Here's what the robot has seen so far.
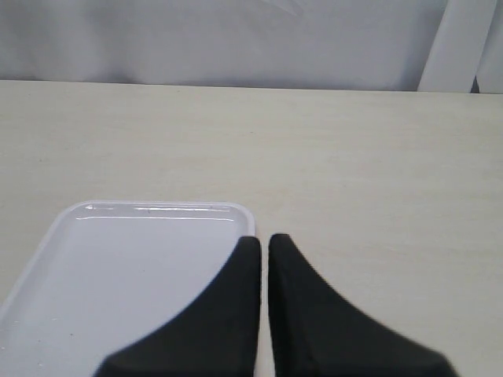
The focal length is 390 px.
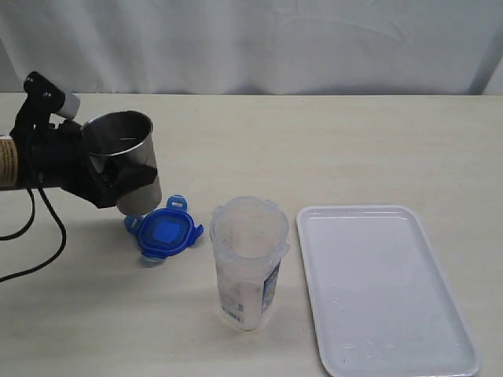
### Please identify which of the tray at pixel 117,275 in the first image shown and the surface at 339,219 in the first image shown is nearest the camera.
the tray at pixel 117,275 in the first image shown

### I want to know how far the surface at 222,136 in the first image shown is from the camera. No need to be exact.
approx. 561 mm

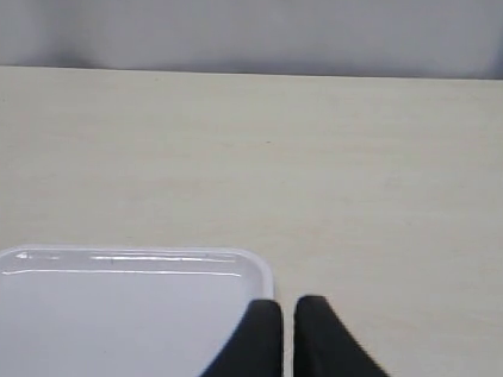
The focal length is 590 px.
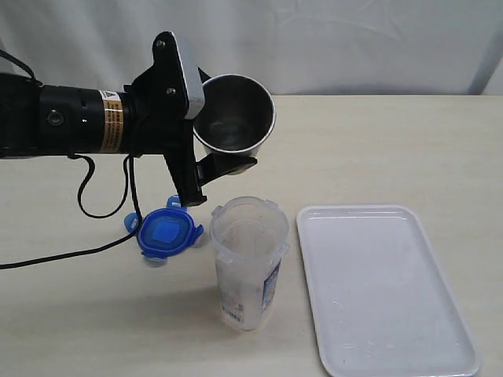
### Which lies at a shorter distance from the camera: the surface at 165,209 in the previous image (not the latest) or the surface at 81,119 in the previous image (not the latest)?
the surface at 165,209 in the previous image (not the latest)

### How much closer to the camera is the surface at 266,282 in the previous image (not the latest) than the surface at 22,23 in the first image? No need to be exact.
272 mm

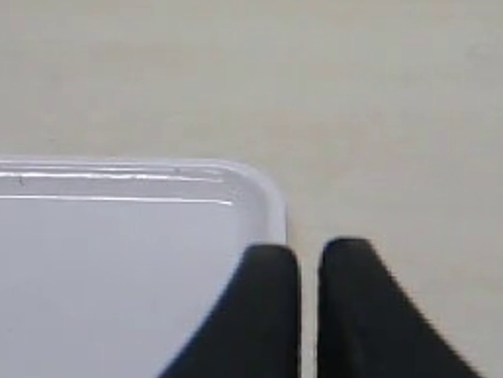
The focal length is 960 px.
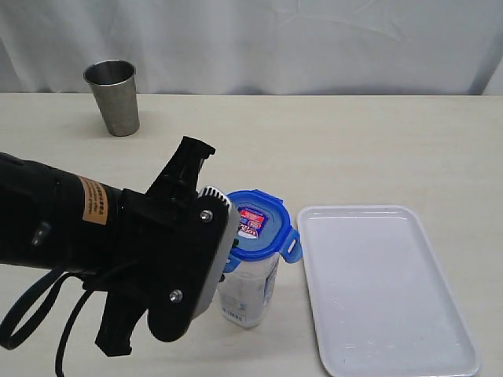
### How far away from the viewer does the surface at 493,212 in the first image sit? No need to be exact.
approx. 431 mm

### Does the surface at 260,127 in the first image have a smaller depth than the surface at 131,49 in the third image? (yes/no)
yes

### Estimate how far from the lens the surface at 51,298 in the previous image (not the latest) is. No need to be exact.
approx. 383 mm

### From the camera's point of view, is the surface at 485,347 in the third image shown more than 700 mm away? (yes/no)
no

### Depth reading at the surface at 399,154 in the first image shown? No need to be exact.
approx. 525 mm

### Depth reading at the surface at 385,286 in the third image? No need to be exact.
approx. 401 mm

